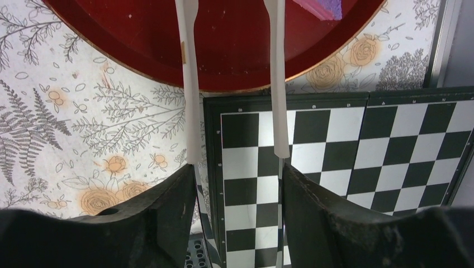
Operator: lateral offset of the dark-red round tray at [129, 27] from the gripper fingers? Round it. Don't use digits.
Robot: Four inches to the left
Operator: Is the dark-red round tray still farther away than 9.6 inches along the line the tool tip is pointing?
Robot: No
